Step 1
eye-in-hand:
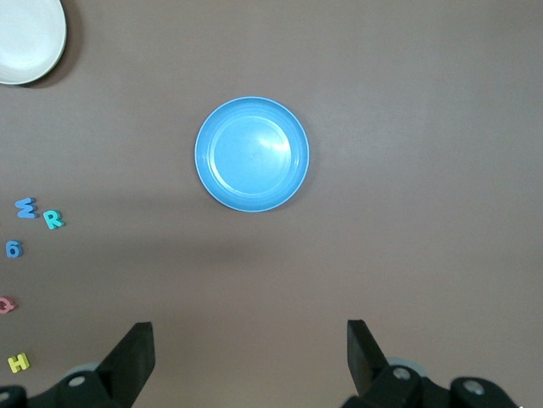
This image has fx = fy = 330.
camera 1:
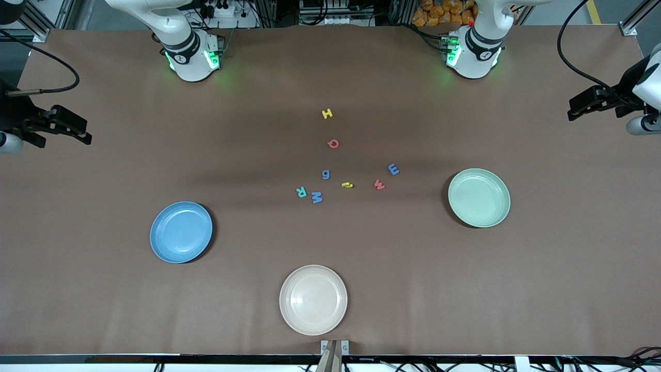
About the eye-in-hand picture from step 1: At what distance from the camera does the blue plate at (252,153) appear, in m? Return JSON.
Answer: {"result_m": 0.584}
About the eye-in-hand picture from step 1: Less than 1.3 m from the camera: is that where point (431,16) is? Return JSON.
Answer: {"result": true}
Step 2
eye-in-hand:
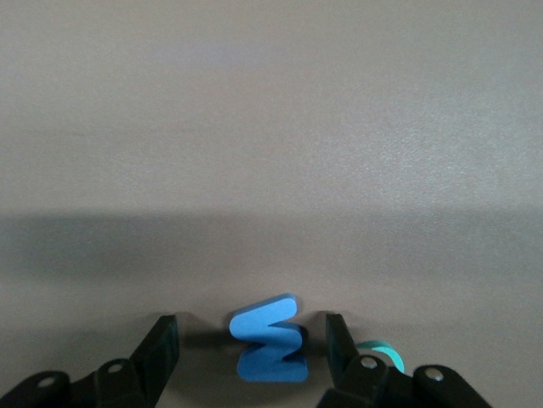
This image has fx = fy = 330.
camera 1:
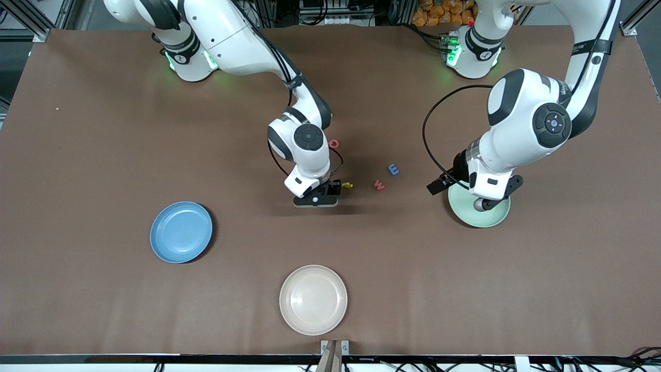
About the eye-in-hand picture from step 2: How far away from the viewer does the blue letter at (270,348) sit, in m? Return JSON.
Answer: {"result_m": 0.150}
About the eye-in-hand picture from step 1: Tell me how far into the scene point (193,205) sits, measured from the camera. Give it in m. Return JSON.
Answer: {"result_m": 0.606}
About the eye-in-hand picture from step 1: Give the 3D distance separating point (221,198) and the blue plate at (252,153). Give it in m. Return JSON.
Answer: {"result_m": 0.097}
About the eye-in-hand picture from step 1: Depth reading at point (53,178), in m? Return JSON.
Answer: {"result_m": 0.606}
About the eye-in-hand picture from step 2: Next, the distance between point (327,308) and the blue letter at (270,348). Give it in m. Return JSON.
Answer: {"result_m": 0.032}
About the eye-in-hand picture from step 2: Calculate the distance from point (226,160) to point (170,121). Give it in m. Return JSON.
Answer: {"result_m": 0.033}
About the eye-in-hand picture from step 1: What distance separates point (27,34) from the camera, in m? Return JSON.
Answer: {"result_m": 0.569}
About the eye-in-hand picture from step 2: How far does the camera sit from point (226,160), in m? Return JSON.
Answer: {"result_m": 0.156}
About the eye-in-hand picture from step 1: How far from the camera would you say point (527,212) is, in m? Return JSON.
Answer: {"result_m": 0.592}
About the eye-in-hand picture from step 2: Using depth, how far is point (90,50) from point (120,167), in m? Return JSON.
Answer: {"result_m": 0.058}
